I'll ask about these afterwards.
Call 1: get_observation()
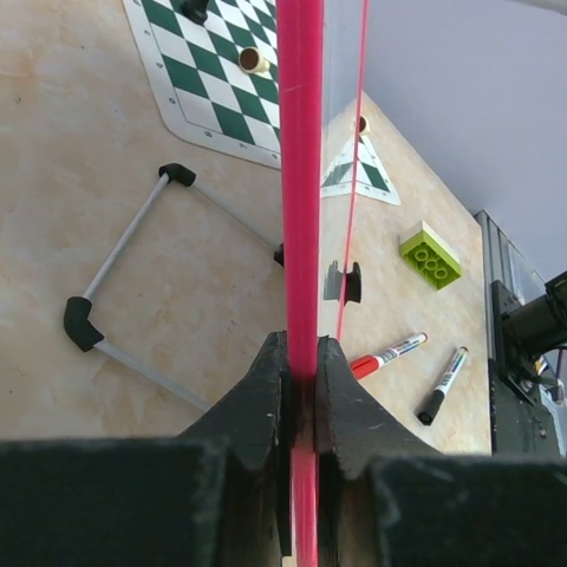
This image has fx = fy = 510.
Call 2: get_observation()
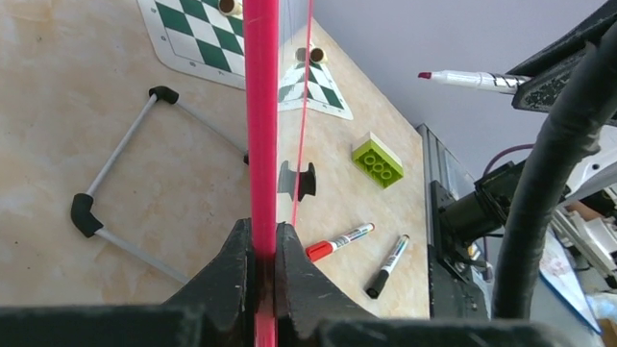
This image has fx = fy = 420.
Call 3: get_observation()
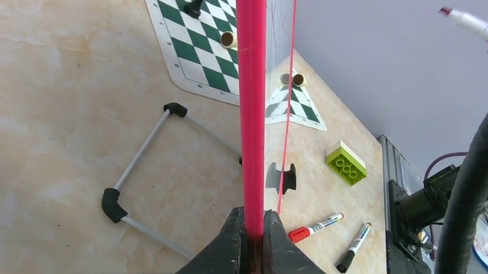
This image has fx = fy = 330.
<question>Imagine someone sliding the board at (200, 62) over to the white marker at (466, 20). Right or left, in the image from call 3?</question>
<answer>Right</answer>
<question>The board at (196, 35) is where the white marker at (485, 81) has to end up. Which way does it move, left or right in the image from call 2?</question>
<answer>Left</answer>
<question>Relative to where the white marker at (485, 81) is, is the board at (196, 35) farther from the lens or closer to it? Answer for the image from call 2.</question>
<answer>Farther</answer>
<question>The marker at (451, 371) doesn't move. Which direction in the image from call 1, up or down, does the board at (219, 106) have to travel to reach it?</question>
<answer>Down</answer>
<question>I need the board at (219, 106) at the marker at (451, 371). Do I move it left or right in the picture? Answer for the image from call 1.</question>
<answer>Right</answer>
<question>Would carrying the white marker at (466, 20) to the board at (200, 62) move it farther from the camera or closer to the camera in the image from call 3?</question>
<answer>Farther</answer>
